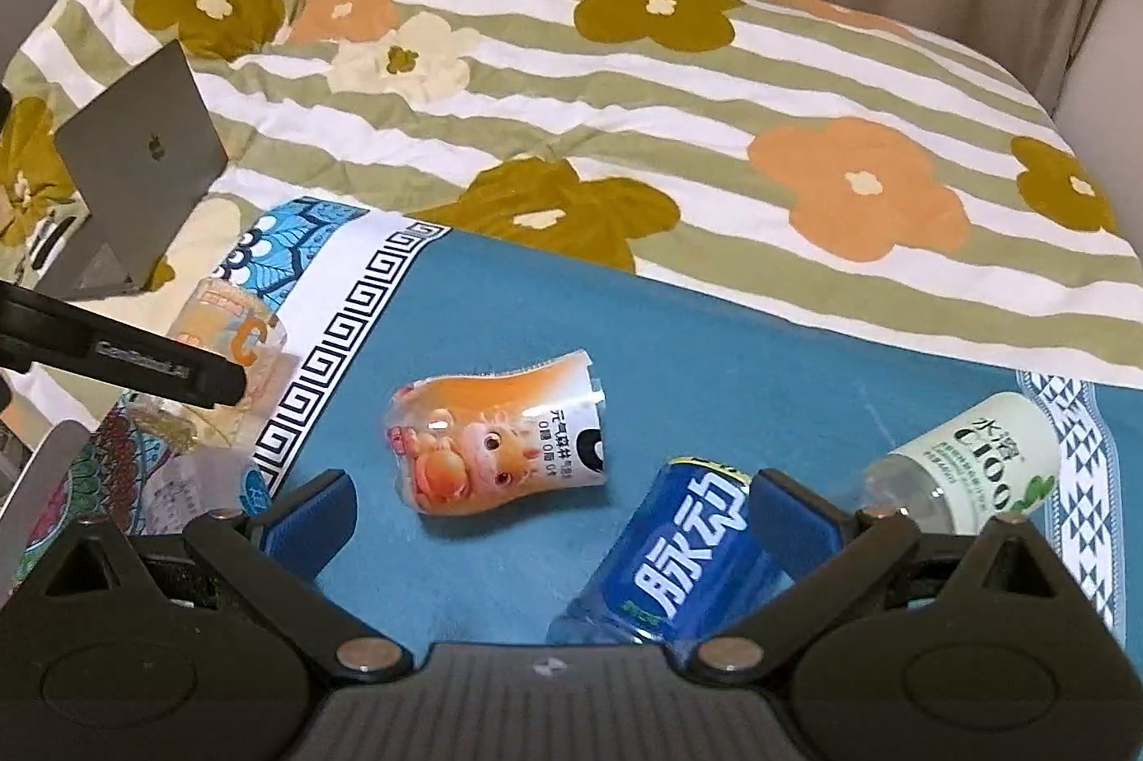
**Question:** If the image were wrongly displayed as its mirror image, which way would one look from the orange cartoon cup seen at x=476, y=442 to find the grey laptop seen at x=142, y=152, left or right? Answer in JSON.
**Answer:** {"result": "right"}

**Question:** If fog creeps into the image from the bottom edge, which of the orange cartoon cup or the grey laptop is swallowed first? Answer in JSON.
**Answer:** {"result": "the orange cartoon cup"}

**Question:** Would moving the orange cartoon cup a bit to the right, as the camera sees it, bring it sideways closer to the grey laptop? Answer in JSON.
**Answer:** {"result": "no"}

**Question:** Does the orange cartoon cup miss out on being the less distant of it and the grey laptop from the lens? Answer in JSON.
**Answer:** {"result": "no"}

